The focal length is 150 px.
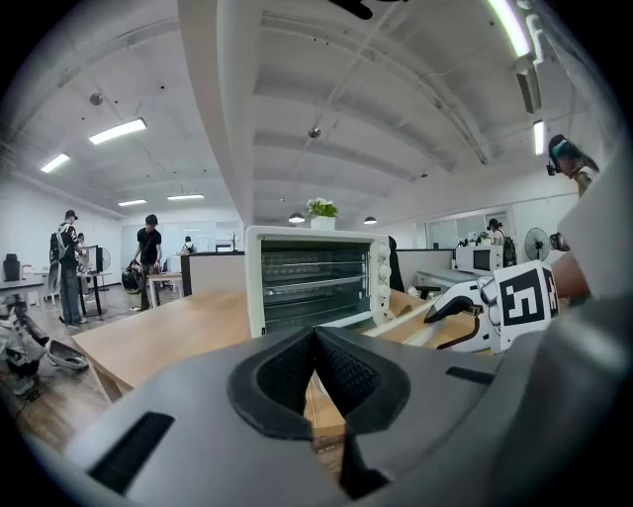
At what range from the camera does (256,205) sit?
5.77 meters

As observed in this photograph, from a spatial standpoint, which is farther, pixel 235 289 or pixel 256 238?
pixel 235 289

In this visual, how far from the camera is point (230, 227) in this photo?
485.7 cm

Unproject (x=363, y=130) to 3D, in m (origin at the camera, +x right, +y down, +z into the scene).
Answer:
(1.076, -2.671, 2.547)

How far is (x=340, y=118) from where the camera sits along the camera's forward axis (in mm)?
2237

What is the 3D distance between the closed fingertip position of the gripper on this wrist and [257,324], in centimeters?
22.1

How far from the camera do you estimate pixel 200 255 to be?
86.3 centimetres

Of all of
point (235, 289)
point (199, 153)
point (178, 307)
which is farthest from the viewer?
point (199, 153)

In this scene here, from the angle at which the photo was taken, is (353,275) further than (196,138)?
No

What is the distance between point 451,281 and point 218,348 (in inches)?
57.85

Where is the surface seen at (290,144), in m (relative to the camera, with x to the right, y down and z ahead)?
(-0.532, -2.586, 2.982)

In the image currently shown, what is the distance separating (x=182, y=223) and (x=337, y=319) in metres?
5.99

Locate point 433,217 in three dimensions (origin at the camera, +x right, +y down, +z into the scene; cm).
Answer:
(395.0, -123.5, 402.9)

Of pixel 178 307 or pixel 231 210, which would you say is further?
pixel 231 210

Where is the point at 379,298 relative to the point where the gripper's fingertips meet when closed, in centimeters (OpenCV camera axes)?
(19.5, 8.1, 31.7)

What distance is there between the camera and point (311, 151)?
3.17m

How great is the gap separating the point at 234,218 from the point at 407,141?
551.5 cm

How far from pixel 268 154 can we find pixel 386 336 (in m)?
4.28

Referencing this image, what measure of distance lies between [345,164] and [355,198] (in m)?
2.05

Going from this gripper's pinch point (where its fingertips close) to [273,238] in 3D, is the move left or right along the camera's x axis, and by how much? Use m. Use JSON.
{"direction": "left", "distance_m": 0.089}

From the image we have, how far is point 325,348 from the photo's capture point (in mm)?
93

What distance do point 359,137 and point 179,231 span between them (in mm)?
6032

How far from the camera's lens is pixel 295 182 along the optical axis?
4.63 metres

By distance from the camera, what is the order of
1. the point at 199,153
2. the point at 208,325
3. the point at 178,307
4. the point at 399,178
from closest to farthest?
the point at 208,325
the point at 178,307
the point at 199,153
the point at 399,178

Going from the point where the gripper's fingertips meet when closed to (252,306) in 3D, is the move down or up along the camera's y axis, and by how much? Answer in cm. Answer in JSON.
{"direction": "down", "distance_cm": 4.7}

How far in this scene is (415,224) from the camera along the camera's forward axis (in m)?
4.75

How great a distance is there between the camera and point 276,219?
21.208ft
